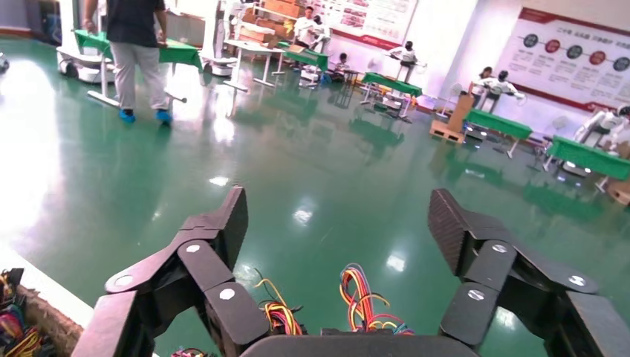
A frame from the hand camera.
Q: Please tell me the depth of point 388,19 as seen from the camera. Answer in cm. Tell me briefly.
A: Along the camera's viewing axis, point 388,19 is 507.8 centimeters out.
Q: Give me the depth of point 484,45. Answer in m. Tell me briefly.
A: The distance from the camera to point 484,45 is 4.833 meters.
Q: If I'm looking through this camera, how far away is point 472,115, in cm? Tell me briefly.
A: Seen from the camera, point 472,115 lies at a depth of 472.8 centimeters.
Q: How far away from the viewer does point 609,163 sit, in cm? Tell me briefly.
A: In this image, the depth of point 609,163 is roughly 453.2 centimeters.
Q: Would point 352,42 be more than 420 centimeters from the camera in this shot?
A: Yes.
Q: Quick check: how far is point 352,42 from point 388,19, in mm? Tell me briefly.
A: As the crow flies, point 352,42 to point 388,19 is 653 millimeters.
